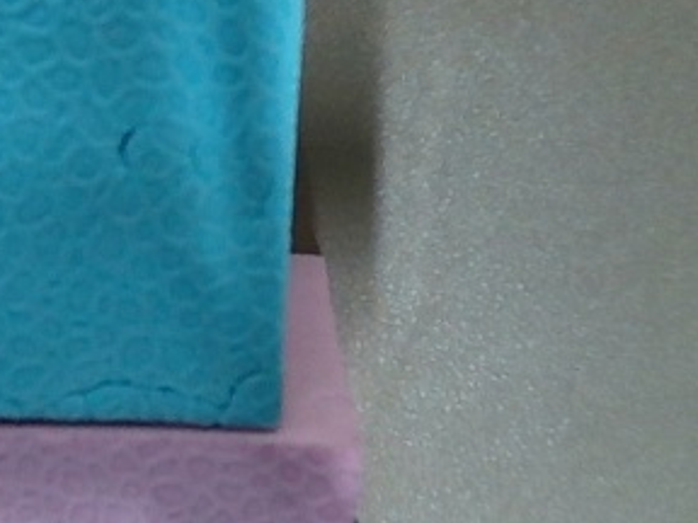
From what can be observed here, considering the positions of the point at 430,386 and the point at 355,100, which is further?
the point at 430,386

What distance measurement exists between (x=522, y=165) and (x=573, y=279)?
0.025 meters

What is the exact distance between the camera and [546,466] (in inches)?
7.79

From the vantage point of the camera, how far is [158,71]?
100 mm

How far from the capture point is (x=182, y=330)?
11.0cm

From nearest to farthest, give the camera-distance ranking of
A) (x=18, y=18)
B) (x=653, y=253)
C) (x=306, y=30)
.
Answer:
(x=18, y=18) → (x=306, y=30) → (x=653, y=253)

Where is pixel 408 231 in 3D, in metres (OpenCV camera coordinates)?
(0.010, -0.006, 0.176)

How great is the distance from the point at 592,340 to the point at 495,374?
0.063 feet

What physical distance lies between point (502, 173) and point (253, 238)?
0.078m

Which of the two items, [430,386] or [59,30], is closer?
[59,30]

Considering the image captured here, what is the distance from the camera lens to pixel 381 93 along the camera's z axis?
166 mm

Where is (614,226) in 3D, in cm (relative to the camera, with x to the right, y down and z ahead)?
(4.8, -0.7, 18.1)

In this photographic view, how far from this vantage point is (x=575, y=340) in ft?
0.618

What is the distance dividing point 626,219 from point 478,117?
34 millimetres

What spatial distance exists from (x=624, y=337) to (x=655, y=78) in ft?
0.163

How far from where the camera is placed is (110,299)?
0.354ft

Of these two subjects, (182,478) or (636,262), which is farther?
(636,262)

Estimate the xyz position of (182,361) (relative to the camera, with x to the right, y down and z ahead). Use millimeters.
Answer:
(-20, 12, 112)

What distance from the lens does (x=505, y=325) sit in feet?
0.608

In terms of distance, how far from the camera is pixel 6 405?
11.0 centimetres

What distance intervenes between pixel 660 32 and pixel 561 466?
86mm

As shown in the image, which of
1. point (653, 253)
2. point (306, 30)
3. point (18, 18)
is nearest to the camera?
point (18, 18)

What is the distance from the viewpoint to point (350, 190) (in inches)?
6.76
